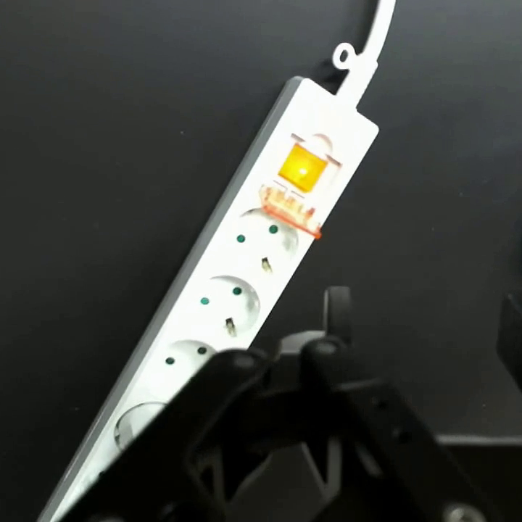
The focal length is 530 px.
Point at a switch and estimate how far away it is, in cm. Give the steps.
Pixel: (303, 167)
Opposite edges: (285, 159), (319, 179)
Span in the image = √((319 − 285)² + (179 − 159)²) = 39 px
True span ≈ 2.0 cm
Distance from the camera = focal length × true span / span in the image = 530 × 2.0 / 39 = 27.2 cm
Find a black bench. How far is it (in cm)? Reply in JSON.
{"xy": [12, 217], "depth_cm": 28.1}
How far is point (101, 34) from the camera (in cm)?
26.5
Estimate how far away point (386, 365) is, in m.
0.382
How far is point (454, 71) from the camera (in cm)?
32.4
